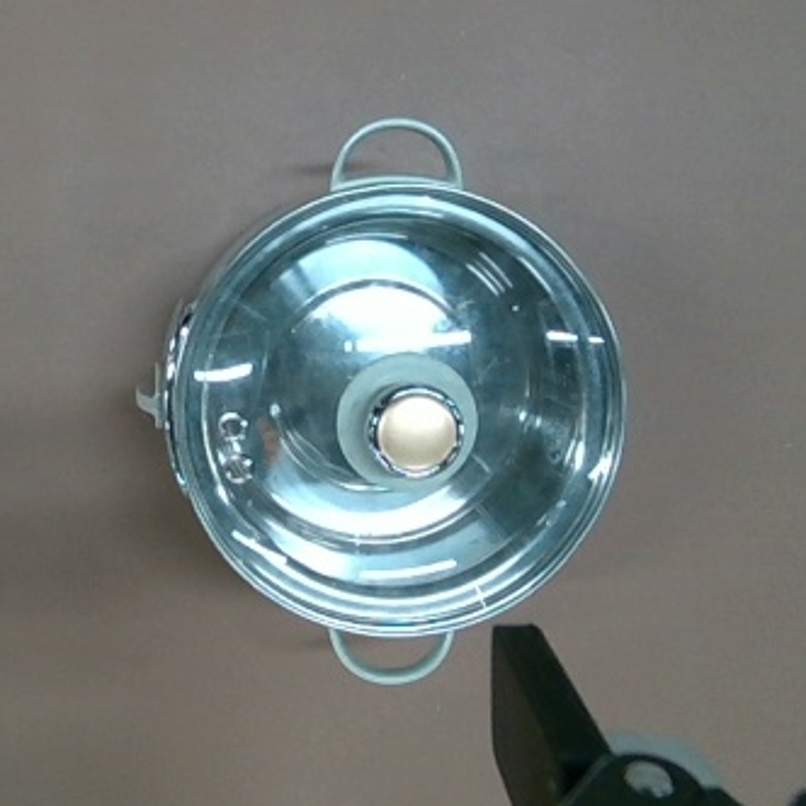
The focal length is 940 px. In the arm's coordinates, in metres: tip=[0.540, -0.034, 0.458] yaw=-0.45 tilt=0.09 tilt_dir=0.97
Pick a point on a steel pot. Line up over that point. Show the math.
Steel pot: pixel (382, 401)
Spot straight below the gripper: (245, 383)
Offset right in the image ≈ 0.068 m
Offset up in the image ≈ 0.003 m
Image right, in the arm's axes = (cos(yaw), sin(yaw)) = (cos(-0.45), sin(-0.45)) = (0.900, -0.435)
Image up, in the arm's axes = (-sin(yaw), cos(yaw)) = (0.435, 0.900)
Move = offset right × image right + offset up × image up = 0.068 × (0.900, -0.435) + 0.003 × (0.435, 0.900) = (0.063, -0.027) m
New position = tip + move = (0.540, -0.034) + (0.063, -0.027) = (0.603, -0.061) m
Length of the move = √(0.063² + (-0.027)²) = 0.069 m
Lined up before the move (within 0.02 m)? 0.069 ≥ 0.02, so no
